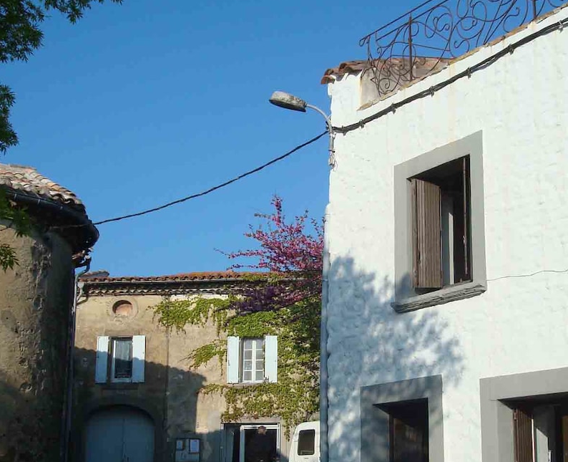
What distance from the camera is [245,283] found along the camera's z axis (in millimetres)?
29324

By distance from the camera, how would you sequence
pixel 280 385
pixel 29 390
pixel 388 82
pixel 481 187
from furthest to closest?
1. pixel 280 385
2. pixel 29 390
3. pixel 388 82
4. pixel 481 187

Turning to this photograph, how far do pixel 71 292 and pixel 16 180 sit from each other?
9.34 feet

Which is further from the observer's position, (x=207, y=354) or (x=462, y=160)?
(x=207, y=354)

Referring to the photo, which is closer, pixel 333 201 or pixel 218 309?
pixel 333 201

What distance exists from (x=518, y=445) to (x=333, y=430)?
9.72 ft

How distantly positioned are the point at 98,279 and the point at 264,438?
273 inches

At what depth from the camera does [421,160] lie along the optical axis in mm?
11447

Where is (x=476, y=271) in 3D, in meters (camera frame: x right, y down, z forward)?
(2.02, 0.42, 10.45)

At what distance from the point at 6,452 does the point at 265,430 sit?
522 inches

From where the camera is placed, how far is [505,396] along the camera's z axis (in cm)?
977

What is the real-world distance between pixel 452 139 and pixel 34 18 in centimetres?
460

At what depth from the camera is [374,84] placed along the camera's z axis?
1268 cm

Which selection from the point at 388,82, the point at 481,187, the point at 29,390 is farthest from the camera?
the point at 29,390

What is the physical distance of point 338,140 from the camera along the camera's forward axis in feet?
42.2

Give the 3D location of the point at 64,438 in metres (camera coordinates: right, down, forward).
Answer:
(-4.47, 4.20, 20.13)

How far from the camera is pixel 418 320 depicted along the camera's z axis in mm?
11079

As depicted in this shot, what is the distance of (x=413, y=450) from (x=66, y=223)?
361 inches

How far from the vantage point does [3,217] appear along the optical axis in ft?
32.5

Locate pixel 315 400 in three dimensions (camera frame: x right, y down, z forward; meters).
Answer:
(0.90, 4.75, 27.91)

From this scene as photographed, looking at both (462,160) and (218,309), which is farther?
(218,309)

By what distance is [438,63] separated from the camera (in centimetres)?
1173

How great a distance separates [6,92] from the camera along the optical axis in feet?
32.9
